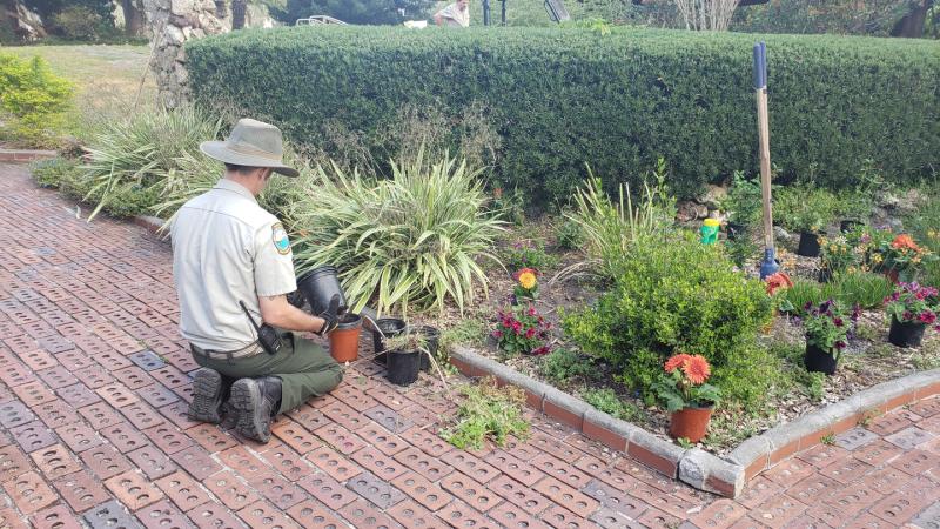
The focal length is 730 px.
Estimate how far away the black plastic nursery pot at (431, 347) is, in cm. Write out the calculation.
Edge pixels: (424, 325), (426, 371)
Physical size ~ 28.4 cm
Apparent size = sqrt((426 - 424)**2 + (371 - 325)**2) = 46 px
Distance from the camera = focal length * physical size / apparent size = 730 * 28.4 / 46 = 450.7 cm
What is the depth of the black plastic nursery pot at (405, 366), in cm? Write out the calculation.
Edge pixels: (385, 367), (421, 367)
Physical size ~ 21.1 cm
Apparent size = 421 - 385 = 36 px
Distance from the camera = focal length * physical size / apparent size = 730 * 21.1 / 36 = 427.9 cm
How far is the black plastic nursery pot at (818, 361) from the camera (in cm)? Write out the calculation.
Edge pixels: (804, 356), (837, 362)
Physical size ~ 20.2 cm
Apparent size = sqrt((837 - 804)**2 + (362 - 356)**2) = 34 px
Distance from the camera = focal length * physical size / apparent size = 730 * 20.2 / 34 = 433.7 cm
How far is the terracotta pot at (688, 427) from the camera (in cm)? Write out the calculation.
Edge pixels: (669, 425), (709, 425)
Physical size ~ 19.8 cm
Apparent size = 709 - 669 = 40 px
Distance from the camera = focal length * physical size / apparent size = 730 * 19.8 / 40 = 361.4 cm
